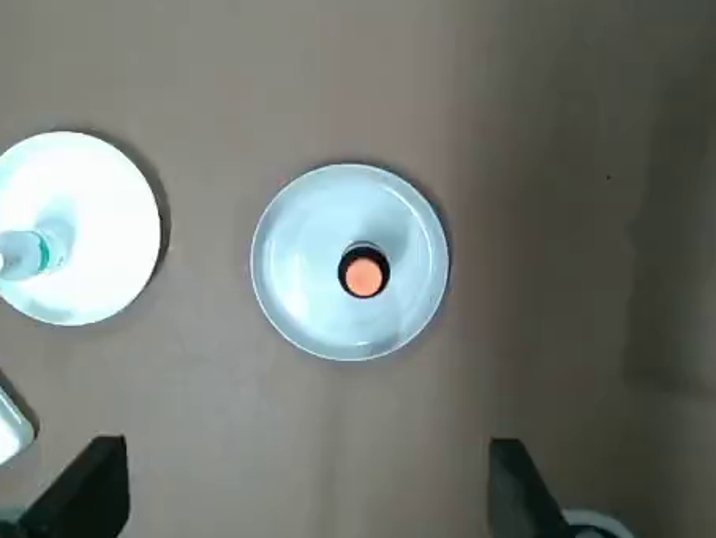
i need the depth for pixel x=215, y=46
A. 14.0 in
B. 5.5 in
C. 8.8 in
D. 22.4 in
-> D. 22.4 in
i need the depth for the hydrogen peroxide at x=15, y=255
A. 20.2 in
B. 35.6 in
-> A. 20.2 in
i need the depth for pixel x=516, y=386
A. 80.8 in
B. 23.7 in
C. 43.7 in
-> B. 23.7 in
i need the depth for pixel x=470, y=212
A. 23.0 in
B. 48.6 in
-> A. 23.0 in
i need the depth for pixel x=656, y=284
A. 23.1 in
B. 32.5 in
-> A. 23.1 in
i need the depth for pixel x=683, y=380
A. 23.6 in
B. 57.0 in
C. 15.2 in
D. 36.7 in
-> A. 23.6 in
